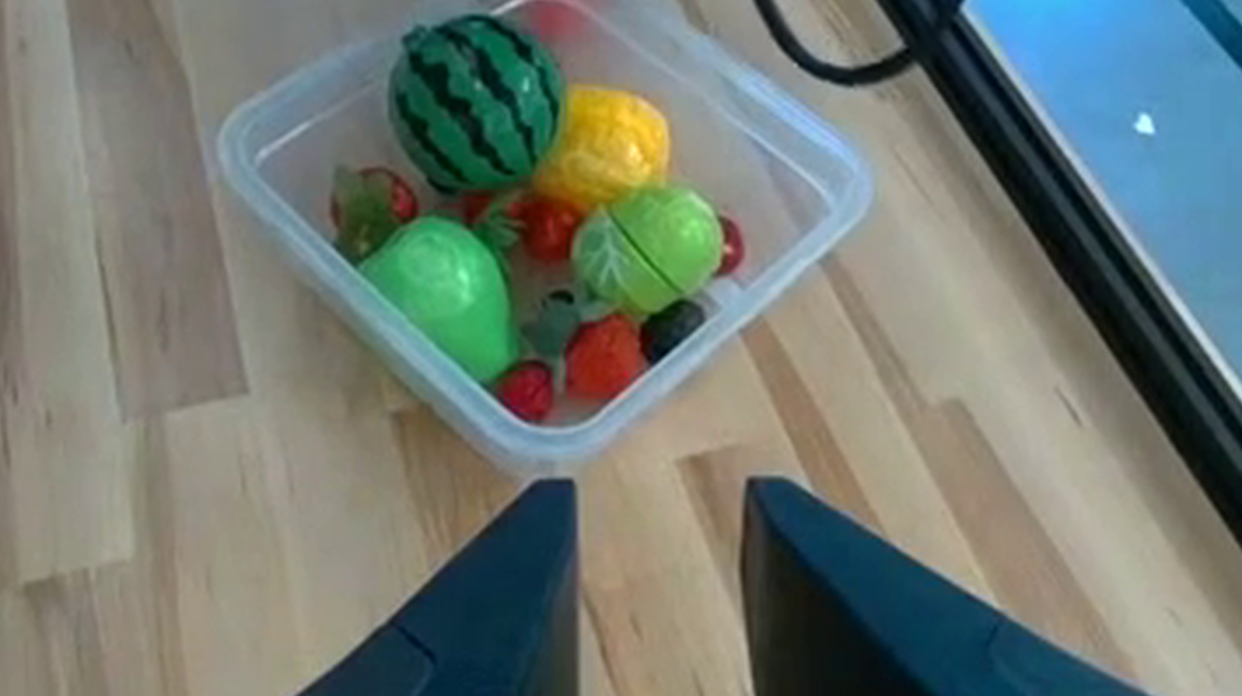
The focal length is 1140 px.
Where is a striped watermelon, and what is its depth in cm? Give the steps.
Location: (474, 99)
Edges: (470, 16), (486, 190)
Size in the image = sqrt((486 - 470)**2 + (190 - 16)**2) = 175 px
Physical size ~ 6.0 cm
Depth = focal length * physical size / size in the image = 1140 * 6.0 / 175 = 39.1 cm
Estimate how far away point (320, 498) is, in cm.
37.9
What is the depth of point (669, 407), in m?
0.416
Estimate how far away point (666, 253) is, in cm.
39.2
